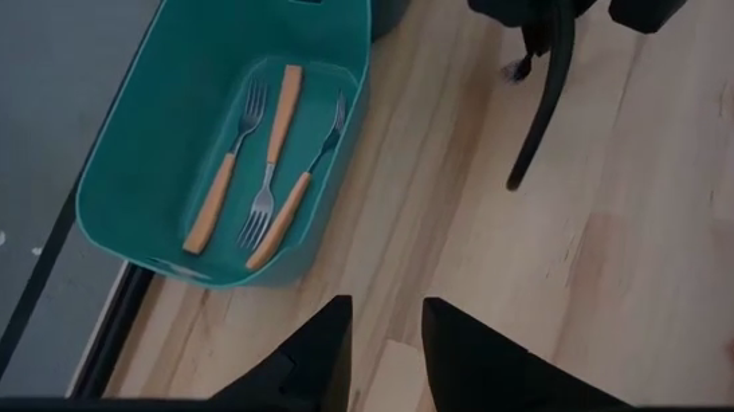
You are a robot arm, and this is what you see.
Query: gripper pushed 66 cm where it points... still short of the teal bin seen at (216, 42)? (Y/N)
Result: N
Query: To line the hand up with the teal bin, how far left or right, and how far up or down, in centimetres?
Result: 15.0 cm to the left / 9.9 cm up
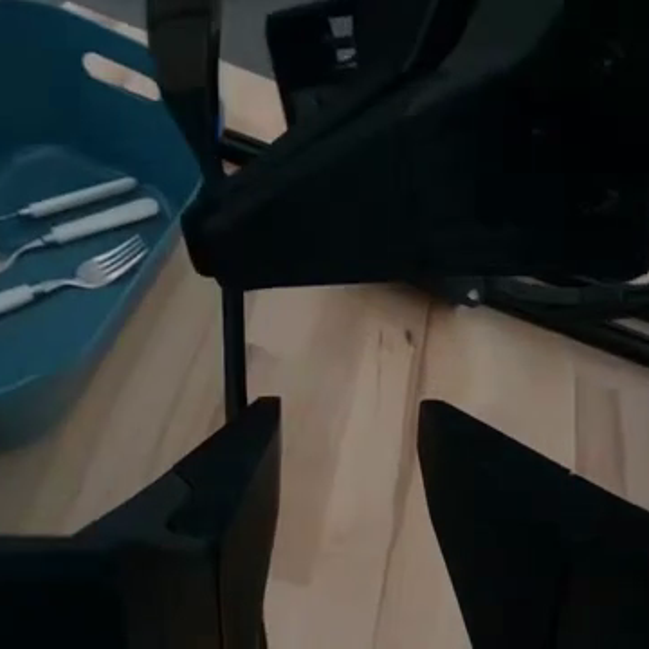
Query: gripper pushed 20 cm where it points... still short of the silver fork seen at (103, 269)? (Y/N)
Result: Y
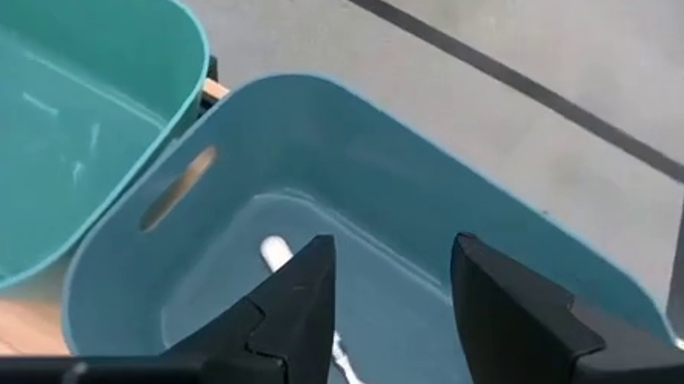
Query: gripper pushed 42 cm where it points... still short of the blue bin seen at (298, 165)? (Y/N)
Result: N
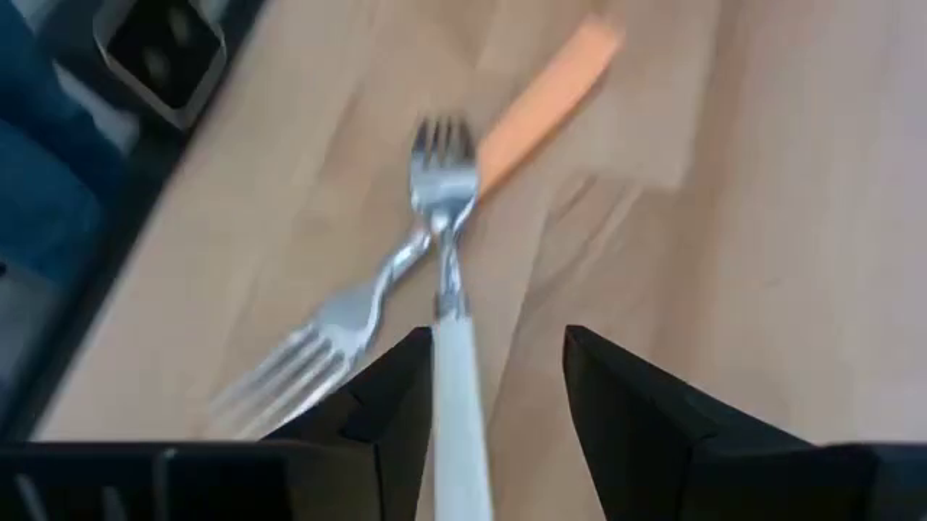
Query: gripper pushed 3 cm where it points... still short of the white handle? (Y/N)
Result: N
